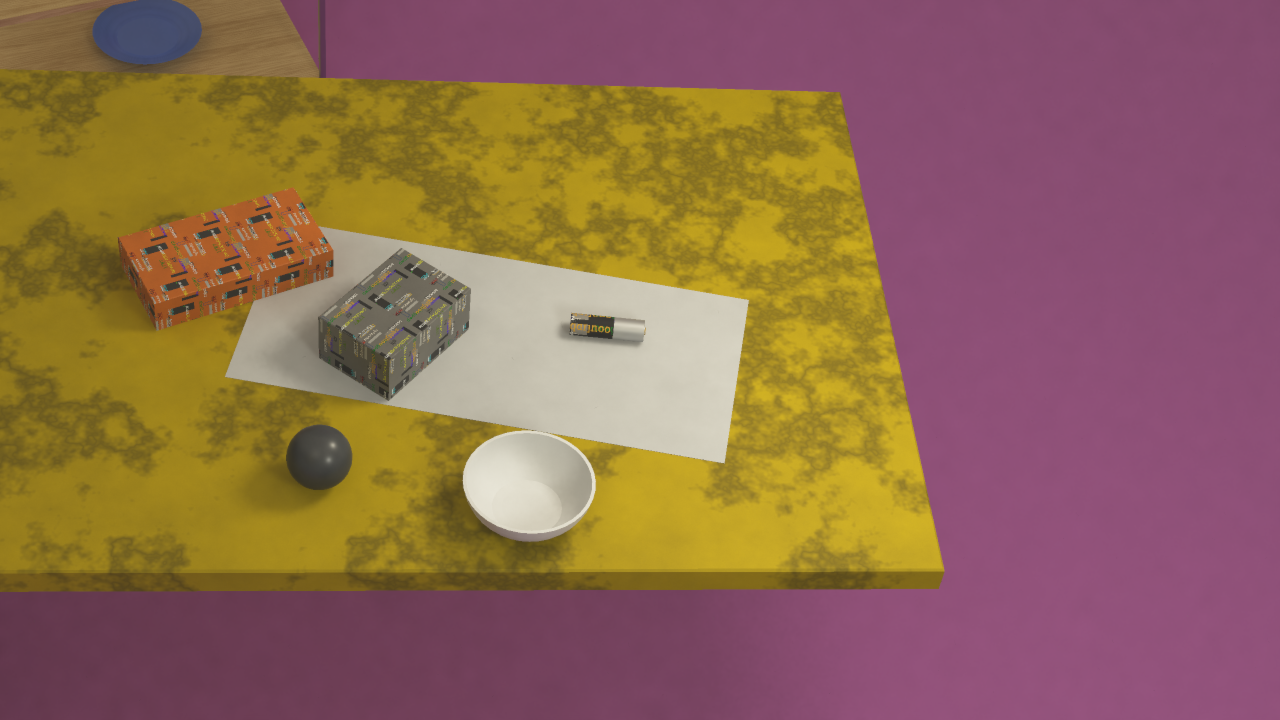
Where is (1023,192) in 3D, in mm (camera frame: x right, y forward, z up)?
(586, 3203, 256)

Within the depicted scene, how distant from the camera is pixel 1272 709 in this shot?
2591mm

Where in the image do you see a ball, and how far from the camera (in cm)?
[319, 457], 178.2 cm

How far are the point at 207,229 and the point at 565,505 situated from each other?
1.467ft

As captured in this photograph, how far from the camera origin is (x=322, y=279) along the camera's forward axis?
199.2 cm

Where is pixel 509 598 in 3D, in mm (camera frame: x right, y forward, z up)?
(-161, 2589, -295)

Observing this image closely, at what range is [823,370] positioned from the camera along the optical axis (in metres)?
1.98

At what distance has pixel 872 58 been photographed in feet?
11.12

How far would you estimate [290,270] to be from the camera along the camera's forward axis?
196.1cm

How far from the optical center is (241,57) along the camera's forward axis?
3.22 meters

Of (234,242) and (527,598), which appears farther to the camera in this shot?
(527,598)

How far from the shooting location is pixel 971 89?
11.027ft

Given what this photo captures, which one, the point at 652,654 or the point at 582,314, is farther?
the point at 652,654

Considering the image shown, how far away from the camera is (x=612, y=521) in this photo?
1831 millimetres

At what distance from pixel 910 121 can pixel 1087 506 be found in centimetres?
78.0

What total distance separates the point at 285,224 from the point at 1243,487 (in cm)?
146.3

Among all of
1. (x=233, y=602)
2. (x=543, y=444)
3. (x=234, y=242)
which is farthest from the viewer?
(x=233, y=602)

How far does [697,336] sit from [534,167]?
0.28 metres
